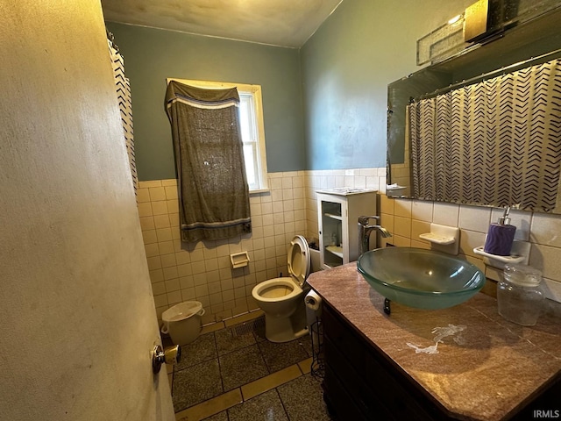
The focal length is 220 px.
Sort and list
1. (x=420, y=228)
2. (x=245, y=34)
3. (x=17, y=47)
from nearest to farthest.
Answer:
(x=17, y=47)
(x=420, y=228)
(x=245, y=34)

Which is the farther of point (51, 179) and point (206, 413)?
point (206, 413)

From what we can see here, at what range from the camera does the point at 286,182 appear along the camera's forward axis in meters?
2.24

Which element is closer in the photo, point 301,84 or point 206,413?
point 206,413

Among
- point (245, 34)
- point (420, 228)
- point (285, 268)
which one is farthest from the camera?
point (285, 268)

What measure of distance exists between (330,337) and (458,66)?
134 cm

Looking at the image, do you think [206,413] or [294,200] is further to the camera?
[294,200]

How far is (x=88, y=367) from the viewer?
38cm

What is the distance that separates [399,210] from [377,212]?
0.53 ft

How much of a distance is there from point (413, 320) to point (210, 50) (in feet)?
7.50

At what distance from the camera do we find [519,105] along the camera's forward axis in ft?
2.59

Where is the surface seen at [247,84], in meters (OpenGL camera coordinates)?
(-0.29, 1.12, -1.99)

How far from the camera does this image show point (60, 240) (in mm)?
348

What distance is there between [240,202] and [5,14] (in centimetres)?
176

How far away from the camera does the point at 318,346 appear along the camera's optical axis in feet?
5.20

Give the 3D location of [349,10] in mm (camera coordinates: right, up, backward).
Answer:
(457, 1324, -1476)

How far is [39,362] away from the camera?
0.28 metres

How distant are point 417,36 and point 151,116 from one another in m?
1.84

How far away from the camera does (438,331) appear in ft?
2.48

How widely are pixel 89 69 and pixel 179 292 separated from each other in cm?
189

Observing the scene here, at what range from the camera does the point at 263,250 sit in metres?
2.25

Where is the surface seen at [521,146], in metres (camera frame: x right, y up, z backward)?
(0.87, 0.23, -0.80)

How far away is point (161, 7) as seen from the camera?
150 centimetres
